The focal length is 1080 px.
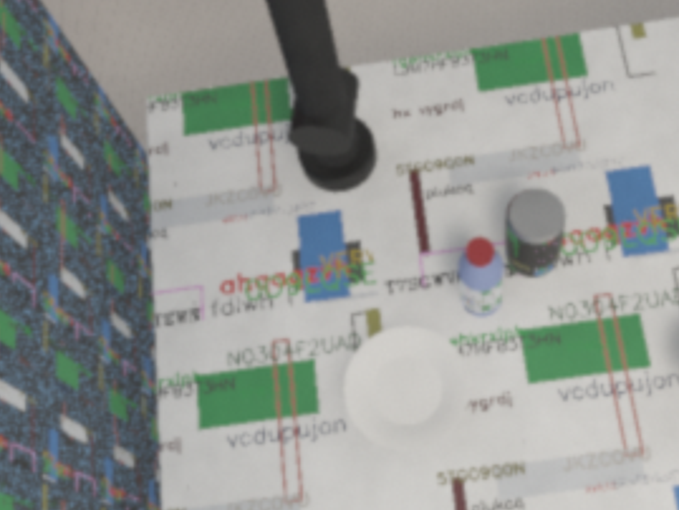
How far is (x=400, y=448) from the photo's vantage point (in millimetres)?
1203

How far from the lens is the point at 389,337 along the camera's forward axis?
4.108ft

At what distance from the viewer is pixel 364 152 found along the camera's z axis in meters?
1.32

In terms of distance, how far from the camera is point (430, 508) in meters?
1.19

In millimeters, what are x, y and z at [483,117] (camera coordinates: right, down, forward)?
(182, -174, 1352)

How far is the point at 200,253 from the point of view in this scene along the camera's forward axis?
133.9 centimetres

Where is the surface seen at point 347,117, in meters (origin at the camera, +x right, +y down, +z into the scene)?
(0.009, -0.155, 1.210)

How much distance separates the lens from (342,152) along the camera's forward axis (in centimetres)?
124.6

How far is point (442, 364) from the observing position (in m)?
1.24

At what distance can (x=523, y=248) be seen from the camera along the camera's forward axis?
1.18 meters

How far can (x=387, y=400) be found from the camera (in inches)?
48.76
